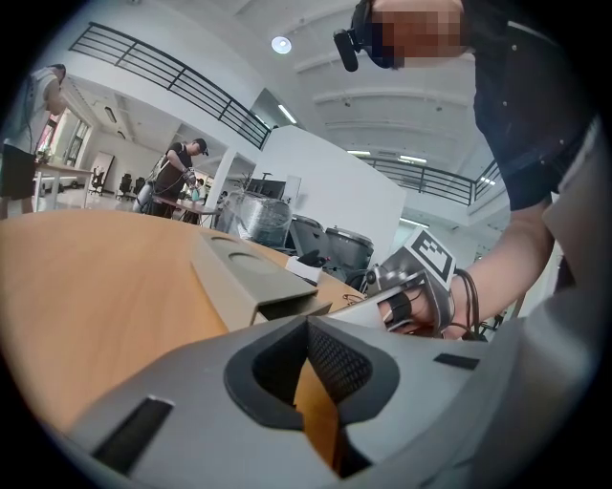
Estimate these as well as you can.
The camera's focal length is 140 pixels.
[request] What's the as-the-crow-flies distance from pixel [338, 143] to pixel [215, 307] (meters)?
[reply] About 9.685 meters
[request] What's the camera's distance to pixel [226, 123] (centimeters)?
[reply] About 334.9 centimeters
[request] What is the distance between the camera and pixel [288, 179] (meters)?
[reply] About 3.029 meters
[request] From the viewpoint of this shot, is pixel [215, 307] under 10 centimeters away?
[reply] No
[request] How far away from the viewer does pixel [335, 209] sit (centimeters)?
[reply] About 304.2 centimeters
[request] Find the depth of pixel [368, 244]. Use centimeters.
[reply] About 174.1 centimeters
